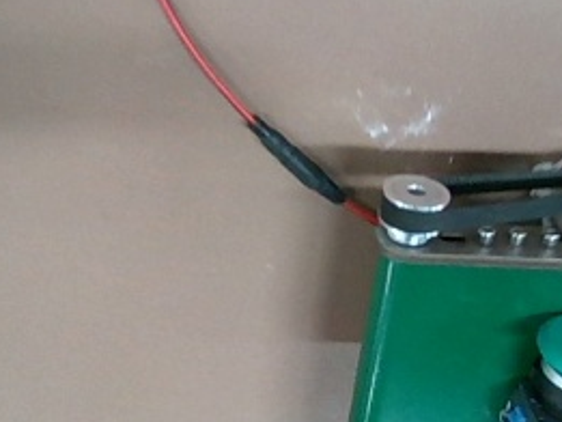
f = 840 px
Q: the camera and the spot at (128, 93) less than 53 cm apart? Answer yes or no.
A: yes
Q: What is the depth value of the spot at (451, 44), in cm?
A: 36.8 cm
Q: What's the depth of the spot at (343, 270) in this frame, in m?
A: 0.426 m
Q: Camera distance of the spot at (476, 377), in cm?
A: 37.9 cm
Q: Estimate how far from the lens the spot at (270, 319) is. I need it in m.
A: 0.439 m
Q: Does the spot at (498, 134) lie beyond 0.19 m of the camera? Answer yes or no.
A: yes
